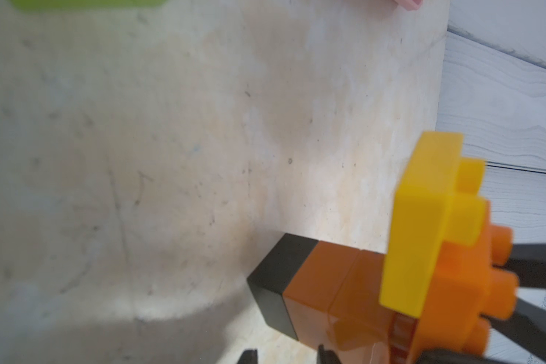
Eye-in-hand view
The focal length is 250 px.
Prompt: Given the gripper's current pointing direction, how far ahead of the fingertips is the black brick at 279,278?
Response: 15 millimetres

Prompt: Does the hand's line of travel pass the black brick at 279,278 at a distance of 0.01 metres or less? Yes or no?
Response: no

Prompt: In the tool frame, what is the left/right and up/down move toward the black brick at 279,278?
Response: 1 millimetre to the left, 24 millimetres up

